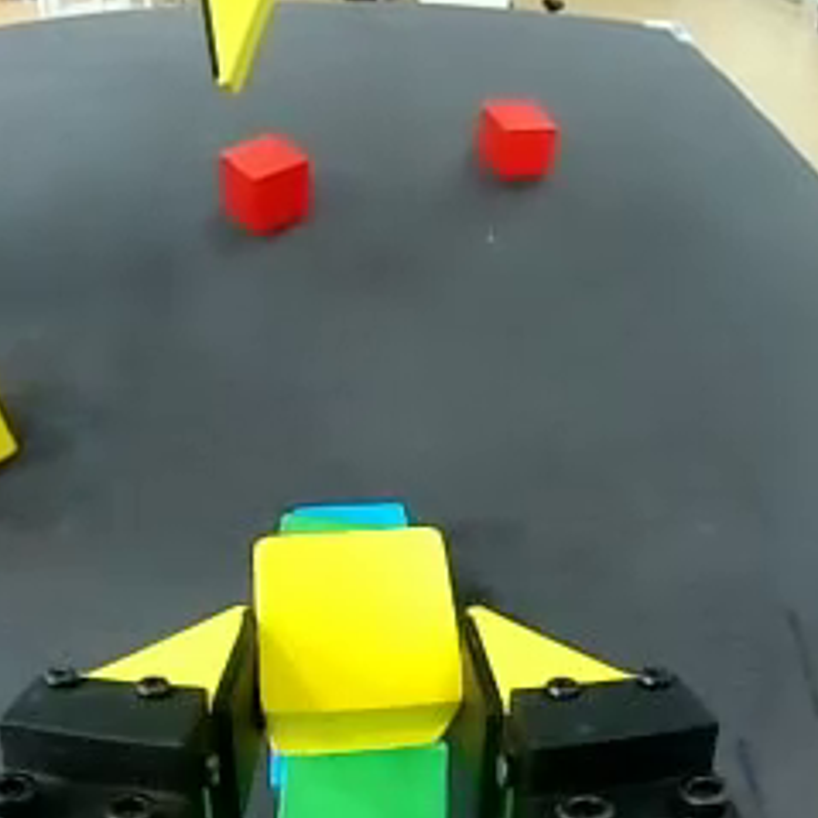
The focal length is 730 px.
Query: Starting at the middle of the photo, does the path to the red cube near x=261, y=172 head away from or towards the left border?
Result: towards
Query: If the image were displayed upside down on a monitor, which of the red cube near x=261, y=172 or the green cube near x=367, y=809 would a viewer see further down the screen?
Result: the red cube
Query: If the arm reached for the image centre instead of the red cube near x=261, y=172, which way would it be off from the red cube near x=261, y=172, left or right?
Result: right
